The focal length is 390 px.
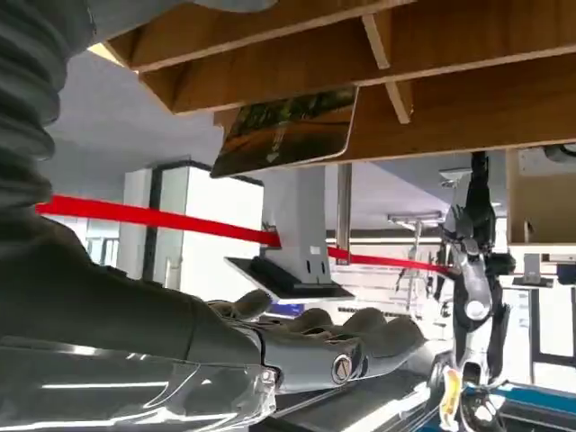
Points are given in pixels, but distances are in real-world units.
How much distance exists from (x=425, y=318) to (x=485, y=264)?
18.233ft

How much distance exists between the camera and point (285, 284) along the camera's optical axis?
4.386 feet

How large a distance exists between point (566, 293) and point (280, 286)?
7.14m

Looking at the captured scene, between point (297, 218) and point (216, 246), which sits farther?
point (216, 246)

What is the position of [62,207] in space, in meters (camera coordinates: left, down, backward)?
(0.523, -0.020, -0.942)

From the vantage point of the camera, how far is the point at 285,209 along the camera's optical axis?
1460 mm

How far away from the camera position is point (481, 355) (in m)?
1.64

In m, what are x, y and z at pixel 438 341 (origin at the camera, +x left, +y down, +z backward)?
(-2.657, 2.211, -6.642)

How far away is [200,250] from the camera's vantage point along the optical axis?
3.49 m

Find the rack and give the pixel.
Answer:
[492,81]

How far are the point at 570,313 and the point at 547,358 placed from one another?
903 mm

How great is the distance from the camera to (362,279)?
787.3 cm

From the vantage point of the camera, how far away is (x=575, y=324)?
6.25 metres

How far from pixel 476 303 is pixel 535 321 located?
6405 millimetres

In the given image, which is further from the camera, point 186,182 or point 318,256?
point 186,182

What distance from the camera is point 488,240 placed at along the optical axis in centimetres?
183.8

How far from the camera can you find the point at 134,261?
3.79 metres
